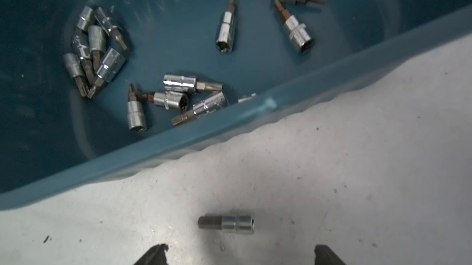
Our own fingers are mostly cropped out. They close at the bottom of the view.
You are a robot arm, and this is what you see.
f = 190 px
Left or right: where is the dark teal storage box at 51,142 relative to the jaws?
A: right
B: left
B
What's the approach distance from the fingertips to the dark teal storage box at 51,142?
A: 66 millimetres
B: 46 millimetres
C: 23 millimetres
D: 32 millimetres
B
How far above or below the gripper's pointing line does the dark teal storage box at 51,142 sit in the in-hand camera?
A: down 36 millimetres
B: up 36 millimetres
B
